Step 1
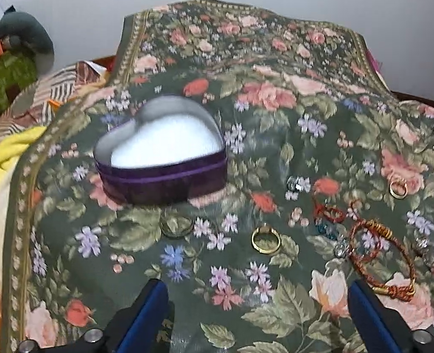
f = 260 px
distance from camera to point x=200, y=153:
17.9 cm.
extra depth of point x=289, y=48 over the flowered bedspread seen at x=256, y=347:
48.7 cm.
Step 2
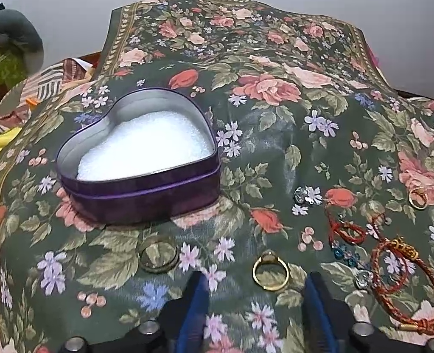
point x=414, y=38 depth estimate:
125.4 cm.
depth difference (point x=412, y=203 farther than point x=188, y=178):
3.1 cm.
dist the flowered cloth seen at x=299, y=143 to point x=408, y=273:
11.7 cm.
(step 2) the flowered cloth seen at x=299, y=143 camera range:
18.2 cm.
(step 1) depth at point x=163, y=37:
54.5 cm.
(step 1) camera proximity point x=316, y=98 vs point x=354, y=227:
Point x=354, y=227.
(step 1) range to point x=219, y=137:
18.0 cm.
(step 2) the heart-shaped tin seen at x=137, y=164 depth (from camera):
14.5 cm.
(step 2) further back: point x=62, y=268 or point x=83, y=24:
Point x=83, y=24.
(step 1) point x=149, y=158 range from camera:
18.4 cm.
